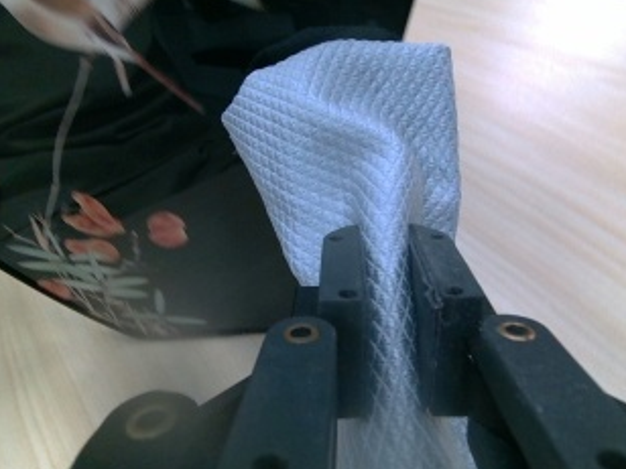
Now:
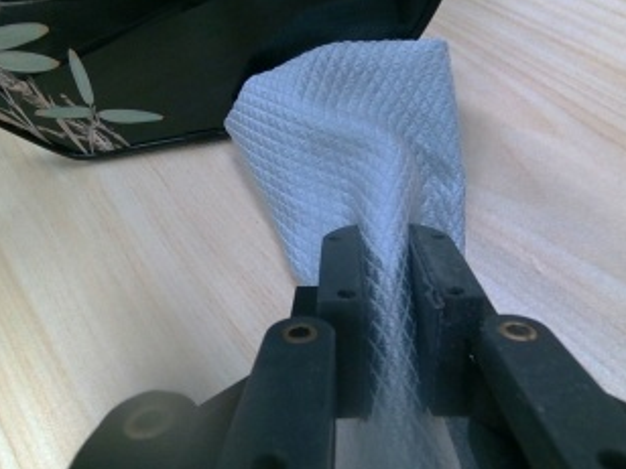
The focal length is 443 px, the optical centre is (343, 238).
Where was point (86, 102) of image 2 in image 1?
[161, 315]
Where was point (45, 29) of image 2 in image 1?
[149, 284]
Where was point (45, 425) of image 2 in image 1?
out of view
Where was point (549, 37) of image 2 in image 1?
hidden
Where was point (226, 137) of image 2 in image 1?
[247, 330]
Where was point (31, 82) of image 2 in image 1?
[129, 305]
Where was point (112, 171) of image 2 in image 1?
[165, 348]
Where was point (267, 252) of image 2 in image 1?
hidden
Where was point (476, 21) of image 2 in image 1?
hidden
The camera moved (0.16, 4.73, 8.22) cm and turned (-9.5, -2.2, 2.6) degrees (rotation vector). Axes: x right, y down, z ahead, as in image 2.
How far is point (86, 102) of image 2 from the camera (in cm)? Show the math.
Match in image 1: (161, 315)
Lens distortion: small
Corrected for the turn = (161, 315) rotated by (9.5, 2.2, -2.6) degrees = (185, 248)
Disparity in y = 248 - 102 = 146 px
Pixels from centre = 248 - 238 = 10 px
Depth = (focal length × move down - pixels from centre × move ahead) / disparity = (443 × 4.73 - 10 × 8.22) / 146 = (2095.39 - 82.2) / 146 = 2013.19 / 146 = 13.8 cm
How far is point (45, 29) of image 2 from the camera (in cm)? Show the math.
Match in image 1: (149, 284)
Lens distortion: small
Corrected for the turn = (149, 284) rotated by (9.5, 2.2, -2.6) degrees = (170, 218)
Disparity in y = 218 - 29 = 189 px
Pixels from centre = 218 - 238 = -20 px
Depth = (focal length × move down - pixels from centre × move ahead) / disparity = (443 × 4.73 - (-20) × 8.22) / 189 = (2095.39 - (-164.4)) / 189 = 2259.79 / 189 = 12.0 cm
